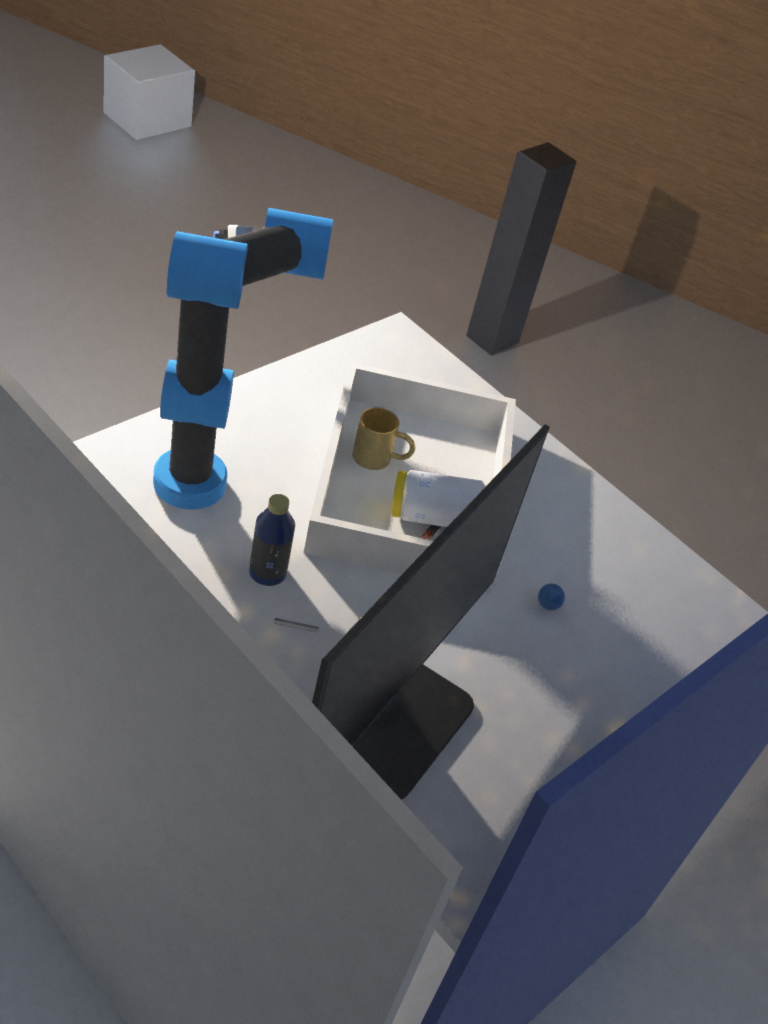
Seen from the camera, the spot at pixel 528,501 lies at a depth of 6.7 feet.
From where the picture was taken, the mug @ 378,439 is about 6.5 feet away.
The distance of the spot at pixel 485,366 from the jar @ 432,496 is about 6.5 feet.
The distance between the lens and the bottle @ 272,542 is 5.7 feet.
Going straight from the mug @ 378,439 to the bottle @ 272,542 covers 1.1 feet.
